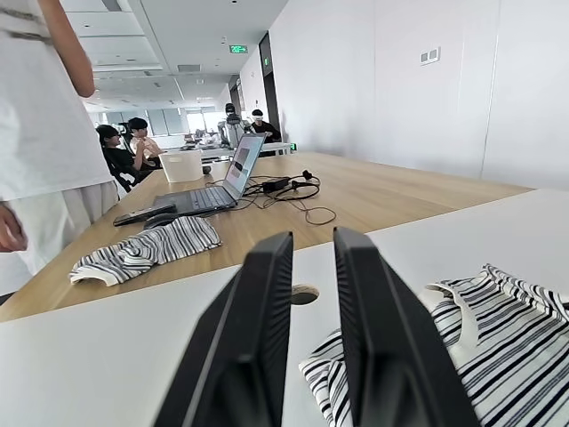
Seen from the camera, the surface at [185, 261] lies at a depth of 0.484 m.
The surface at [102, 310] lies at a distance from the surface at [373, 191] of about 0.772 m.
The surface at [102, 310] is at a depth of 0.373 m.
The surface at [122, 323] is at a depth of 0.352 m.
